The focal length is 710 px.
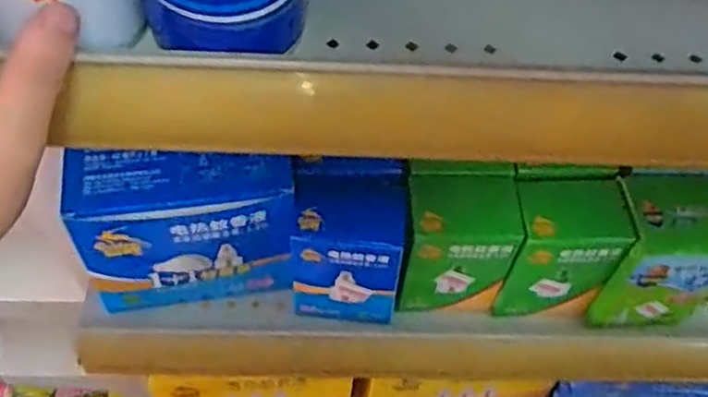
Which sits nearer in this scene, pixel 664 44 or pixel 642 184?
pixel 664 44

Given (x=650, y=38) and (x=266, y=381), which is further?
(x=266, y=381)

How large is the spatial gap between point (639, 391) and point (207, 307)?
0.398 metres

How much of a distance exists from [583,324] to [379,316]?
147 millimetres

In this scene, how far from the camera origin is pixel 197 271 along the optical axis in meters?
0.459

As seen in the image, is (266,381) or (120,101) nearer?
(120,101)

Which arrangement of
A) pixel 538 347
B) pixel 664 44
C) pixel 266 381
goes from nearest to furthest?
pixel 664 44, pixel 538 347, pixel 266 381

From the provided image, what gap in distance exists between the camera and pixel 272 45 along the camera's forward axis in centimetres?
29.3

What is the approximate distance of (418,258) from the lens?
0.443m

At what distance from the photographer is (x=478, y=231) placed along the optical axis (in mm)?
427

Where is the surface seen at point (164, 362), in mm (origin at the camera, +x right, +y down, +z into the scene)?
(-137, 118, 510)

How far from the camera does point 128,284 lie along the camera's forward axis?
1.498ft

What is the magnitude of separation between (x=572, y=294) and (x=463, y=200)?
0.109m

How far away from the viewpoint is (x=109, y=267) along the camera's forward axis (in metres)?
0.438

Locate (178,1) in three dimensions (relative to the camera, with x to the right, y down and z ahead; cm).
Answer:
(-6.8, -7.6, 27.4)

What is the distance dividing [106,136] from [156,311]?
8.98 inches

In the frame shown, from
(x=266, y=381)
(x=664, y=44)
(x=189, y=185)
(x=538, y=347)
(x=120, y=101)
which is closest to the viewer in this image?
(x=120, y=101)

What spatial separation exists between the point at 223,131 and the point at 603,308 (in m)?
0.311

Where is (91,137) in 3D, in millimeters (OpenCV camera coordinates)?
(-108, -25, 292)

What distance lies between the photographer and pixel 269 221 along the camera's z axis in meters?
0.428

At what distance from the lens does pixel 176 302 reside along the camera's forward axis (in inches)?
19.49

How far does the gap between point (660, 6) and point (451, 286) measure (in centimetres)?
22.0

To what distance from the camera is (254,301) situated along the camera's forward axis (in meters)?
0.502
